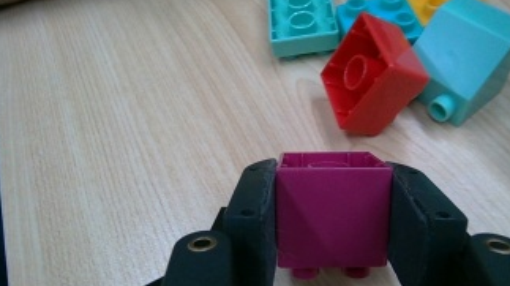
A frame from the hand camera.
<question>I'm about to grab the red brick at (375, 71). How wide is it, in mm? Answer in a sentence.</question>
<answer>The width of the red brick at (375, 71) is 37 millimetres.</answer>
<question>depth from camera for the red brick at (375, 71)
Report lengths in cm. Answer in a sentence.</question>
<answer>From where the picture was taken, the red brick at (375, 71) is about 12.3 centimetres away.</answer>
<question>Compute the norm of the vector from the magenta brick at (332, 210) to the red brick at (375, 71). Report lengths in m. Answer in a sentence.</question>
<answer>As the crow flies, the magenta brick at (332, 210) to the red brick at (375, 71) is 0.060 metres.</answer>
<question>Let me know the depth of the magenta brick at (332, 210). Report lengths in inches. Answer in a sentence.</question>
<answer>In camera coordinates, the magenta brick at (332, 210) has a depth of 3.6 inches.</answer>
